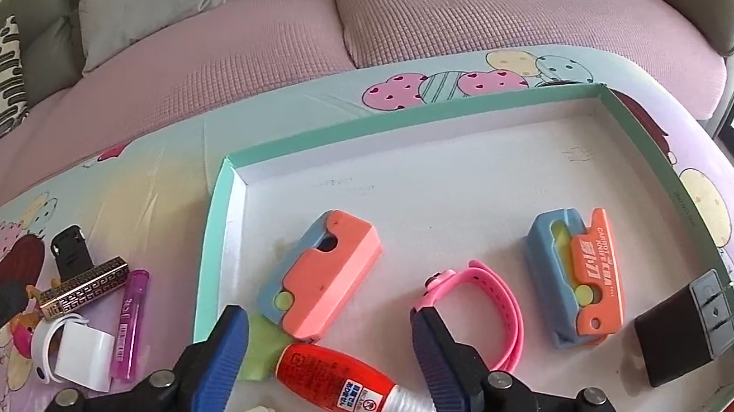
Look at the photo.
toward the red glue bottle at pixel (344,378), the camera-relative depth direction for the teal-rimmed tray at pixel (215,219): closer
Which way the blue-and-coral toy at pixel (321,275) moves to reach the pink watch at pixel (489,303), left or right in the image: right.
The side of the image the red glue bottle at pixel (344,378) must move toward to reach the pink watch at pixel (489,303) is the right.
Since the pink watch at pixel (489,303) won't move, the teal-rimmed tray at pixel (215,219) must go to the right in the image to meet it.
